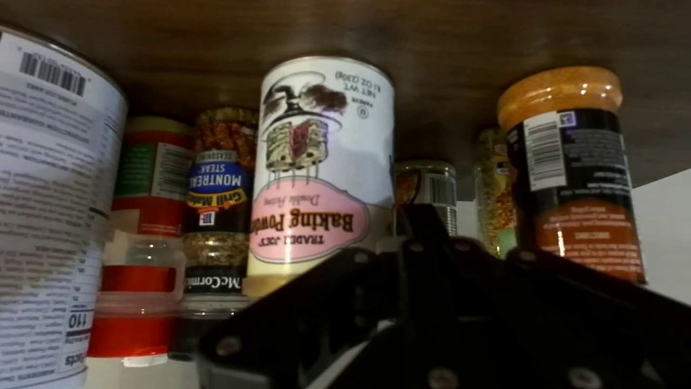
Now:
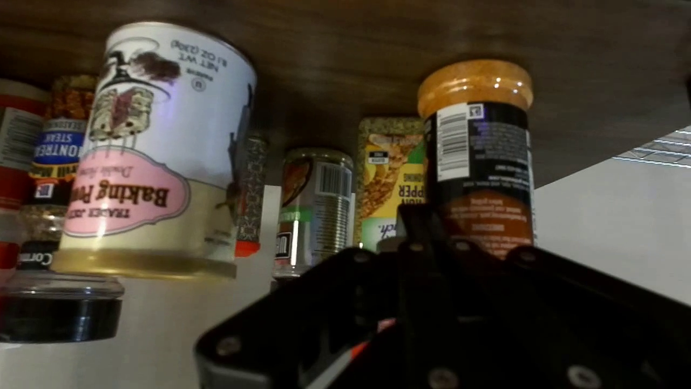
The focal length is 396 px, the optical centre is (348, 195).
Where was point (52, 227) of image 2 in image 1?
[215, 252]
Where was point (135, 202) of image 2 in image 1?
[326, 228]
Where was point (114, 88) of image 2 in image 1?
[288, 121]
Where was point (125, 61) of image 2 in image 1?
[295, 95]
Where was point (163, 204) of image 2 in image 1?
[350, 229]
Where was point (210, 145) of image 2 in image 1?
[378, 169]
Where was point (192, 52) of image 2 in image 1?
[354, 81]
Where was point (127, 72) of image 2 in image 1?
[299, 105]
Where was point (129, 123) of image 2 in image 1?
[310, 153]
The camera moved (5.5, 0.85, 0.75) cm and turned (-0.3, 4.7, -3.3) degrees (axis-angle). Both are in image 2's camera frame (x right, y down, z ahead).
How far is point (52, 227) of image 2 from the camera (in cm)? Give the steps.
Same point in image 1: (215, 252)
Lens distortion: small
Without the rotation = (215, 252) rotated by (0.3, -4.7, 3.3) degrees = (175, 243)
Shift in x = 175 - 52 = 123 px
Pixels from centre = 175 - 348 = -173 px
Depth = (focal length · move right - pixels from centre · move ahead) / shift = (396 · 5.5 - (-173) · 0.75) / 123 = (2178 - (-129.75)) / 123 = 2307.75 / 123 = 18.8 cm
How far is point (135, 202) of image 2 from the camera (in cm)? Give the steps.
Same point in image 1: (326, 228)
Lens distortion: small
Without the rotation = (326, 228) rotated by (0.3, -4.7, 3.3) degrees = (291, 224)
Shift in x = 291 - 135 = 156 px
Pixels from centre = 291 - 348 = -57 px
Depth = (focal length · move right - pixels from centre · move ahead) / shift = (396 · 5.5 - (-57) · 0.75) / 156 = (2178 - (-42.75)) / 156 = 2220.75 / 156 = 14.2 cm
